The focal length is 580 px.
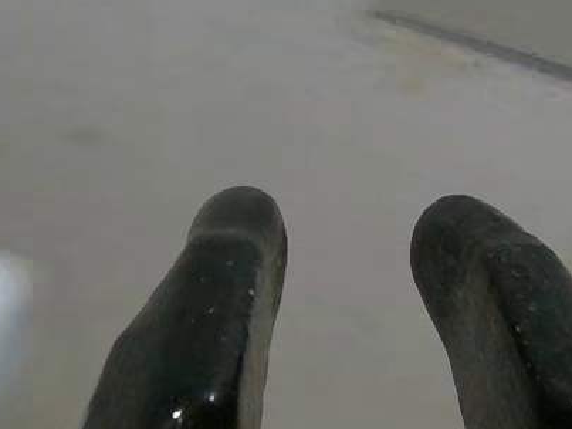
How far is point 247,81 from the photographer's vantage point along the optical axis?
1.386ft

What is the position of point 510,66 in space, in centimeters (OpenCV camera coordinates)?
(16.5, -10.9, 41.1)

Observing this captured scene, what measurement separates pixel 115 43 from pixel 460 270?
378mm

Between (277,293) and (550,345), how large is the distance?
1.70 inches

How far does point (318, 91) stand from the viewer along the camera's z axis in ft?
1.396

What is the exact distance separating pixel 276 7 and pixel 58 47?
0.158 m

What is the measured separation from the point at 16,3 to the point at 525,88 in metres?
0.371

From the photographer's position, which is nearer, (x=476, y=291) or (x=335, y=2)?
(x=476, y=291)

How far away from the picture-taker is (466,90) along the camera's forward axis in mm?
423

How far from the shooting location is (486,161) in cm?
45.6

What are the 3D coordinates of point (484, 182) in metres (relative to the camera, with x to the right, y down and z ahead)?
(0.163, -0.026, 0.467)

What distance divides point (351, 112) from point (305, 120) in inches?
1.38

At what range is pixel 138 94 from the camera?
43.0 centimetres

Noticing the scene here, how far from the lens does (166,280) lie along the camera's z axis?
2.79 inches

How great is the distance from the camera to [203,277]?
6.9 centimetres

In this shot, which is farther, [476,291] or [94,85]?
[94,85]

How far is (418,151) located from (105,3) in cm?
25.5

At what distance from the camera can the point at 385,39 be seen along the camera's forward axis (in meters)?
0.402

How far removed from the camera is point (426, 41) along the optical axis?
0.403 metres

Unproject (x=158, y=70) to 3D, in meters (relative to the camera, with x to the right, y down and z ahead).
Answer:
(-0.093, -0.105, 0.419)
